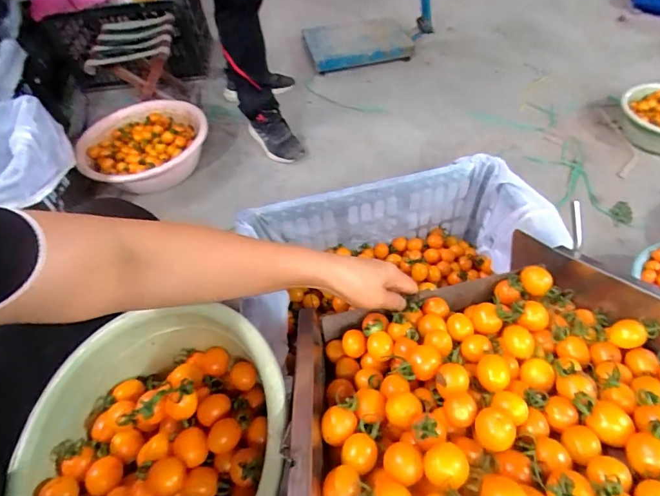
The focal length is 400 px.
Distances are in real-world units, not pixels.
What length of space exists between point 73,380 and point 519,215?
2.125 ft

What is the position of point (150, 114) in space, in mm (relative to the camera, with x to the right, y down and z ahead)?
(-563, -424, 1297)

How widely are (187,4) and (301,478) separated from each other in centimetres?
188.0

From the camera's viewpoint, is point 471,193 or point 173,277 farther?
point 471,193

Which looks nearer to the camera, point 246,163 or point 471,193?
point 471,193

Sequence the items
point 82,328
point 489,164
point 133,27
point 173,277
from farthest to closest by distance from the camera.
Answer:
point 133,27, point 489,164, point 82,328, point 173,277

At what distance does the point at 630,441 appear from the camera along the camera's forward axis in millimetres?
322

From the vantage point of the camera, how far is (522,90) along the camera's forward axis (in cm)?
126.3

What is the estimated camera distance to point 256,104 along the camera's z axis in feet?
4.051

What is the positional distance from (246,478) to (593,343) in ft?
1.191

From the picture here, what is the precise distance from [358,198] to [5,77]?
1.247 metres

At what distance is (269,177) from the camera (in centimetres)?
124.6

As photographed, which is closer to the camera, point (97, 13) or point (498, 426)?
point (498, 426)

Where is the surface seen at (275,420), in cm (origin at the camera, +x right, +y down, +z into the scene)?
(-4.4, 14.3, 34.7)

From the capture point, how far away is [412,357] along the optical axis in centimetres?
39.2

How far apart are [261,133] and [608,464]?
1.162 meters

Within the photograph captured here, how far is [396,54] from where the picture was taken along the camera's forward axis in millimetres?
1543

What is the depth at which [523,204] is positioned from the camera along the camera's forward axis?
660 millimetres

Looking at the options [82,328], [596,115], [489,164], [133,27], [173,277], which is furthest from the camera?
[133,27]

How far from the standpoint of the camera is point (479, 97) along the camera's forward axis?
1309 millimetres

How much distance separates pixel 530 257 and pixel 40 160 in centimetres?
106.3

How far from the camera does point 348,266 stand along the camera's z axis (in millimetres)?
417

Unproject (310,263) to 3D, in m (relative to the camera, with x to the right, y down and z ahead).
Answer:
(-0.018, 0.014, 0.402)
